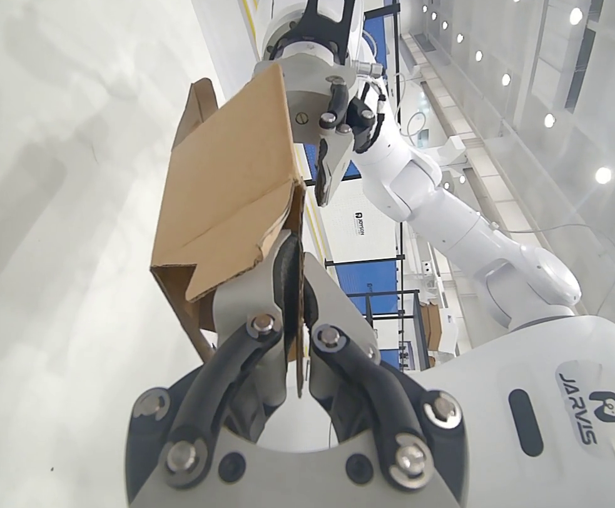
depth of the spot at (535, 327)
40 cm from the camera.
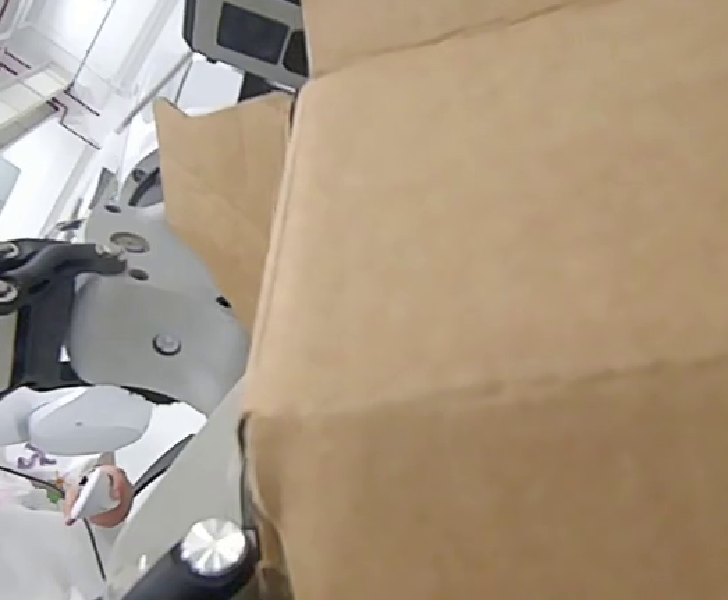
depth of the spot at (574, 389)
5 cm from the camera.
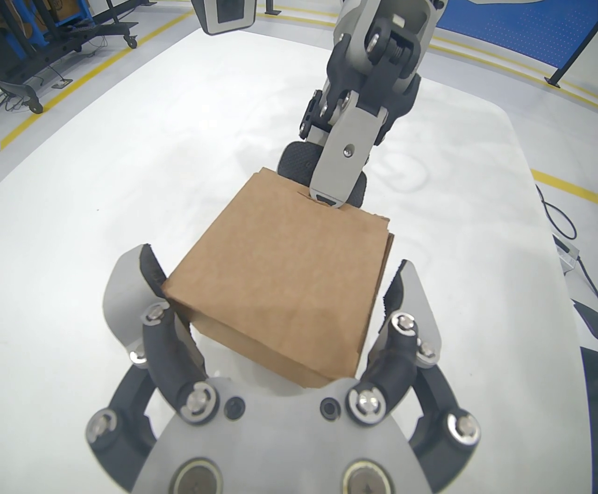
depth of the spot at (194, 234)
20 cm from the camera.
